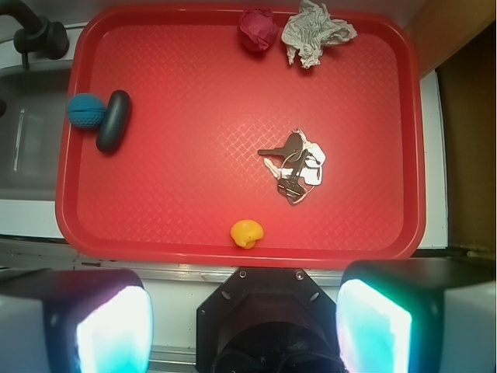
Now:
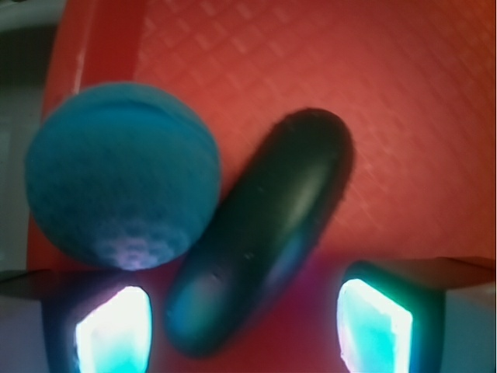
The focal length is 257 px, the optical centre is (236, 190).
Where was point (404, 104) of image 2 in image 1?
[156, 79]
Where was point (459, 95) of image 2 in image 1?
[173, 74]
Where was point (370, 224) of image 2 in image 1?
[148, 109]
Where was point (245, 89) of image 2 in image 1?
[116, 81]
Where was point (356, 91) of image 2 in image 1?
[144, 77]
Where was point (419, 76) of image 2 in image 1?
[160, 71]
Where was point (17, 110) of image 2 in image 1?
[57, 93]
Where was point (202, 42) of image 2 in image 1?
[106, 71]
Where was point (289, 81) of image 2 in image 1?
[127, 77]
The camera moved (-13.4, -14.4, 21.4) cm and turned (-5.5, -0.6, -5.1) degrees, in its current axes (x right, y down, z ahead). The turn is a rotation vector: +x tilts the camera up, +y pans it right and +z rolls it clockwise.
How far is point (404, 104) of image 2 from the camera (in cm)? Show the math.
Match in image 1: (156, 79)
Lens distortion: too large to triangulate
Depth by eye: about 7.8 cm
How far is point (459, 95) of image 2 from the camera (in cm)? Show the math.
Match in image 1: (173, 74)
Lens distortion: too large to triangulate
Depth by eye: about 7.8 cm
